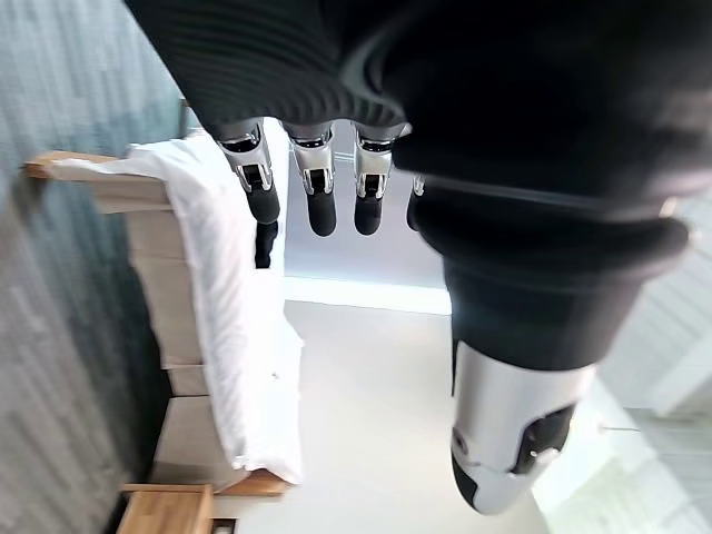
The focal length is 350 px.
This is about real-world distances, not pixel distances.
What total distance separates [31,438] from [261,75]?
3.922 ft

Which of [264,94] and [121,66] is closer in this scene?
[264,94]

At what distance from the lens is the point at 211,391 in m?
1.15

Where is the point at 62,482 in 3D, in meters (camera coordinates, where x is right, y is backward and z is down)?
(-0.853, -0.982, 0.555)

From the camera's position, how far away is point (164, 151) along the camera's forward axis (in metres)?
0.75

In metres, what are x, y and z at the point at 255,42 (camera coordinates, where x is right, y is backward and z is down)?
(-0.021, -0.069, -0.048)

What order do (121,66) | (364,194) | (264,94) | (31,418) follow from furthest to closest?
(121,66) > (31,418) > (364,194) > (264,94)

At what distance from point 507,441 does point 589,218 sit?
52 millimetres

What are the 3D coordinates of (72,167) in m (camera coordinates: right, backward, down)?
(-0.590, -0.708, -0.243)

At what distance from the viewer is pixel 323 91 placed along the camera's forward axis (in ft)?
0.26

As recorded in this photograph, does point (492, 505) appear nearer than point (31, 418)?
Yes

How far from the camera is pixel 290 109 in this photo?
0.09 m

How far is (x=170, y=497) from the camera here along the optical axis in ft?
4.15

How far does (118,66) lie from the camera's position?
3.373 ft

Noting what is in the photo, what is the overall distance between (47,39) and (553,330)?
1170 mm

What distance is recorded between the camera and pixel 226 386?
3.783ft

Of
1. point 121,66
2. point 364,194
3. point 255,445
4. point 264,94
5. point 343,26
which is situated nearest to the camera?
point 343,26

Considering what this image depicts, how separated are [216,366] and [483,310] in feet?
3.81

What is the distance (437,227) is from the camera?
0.07m

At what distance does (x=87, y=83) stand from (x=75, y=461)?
1058mm

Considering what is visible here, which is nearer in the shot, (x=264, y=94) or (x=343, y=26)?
(x=343, y=26)

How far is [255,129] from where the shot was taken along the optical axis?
0.12 m

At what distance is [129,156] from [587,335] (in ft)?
2.92
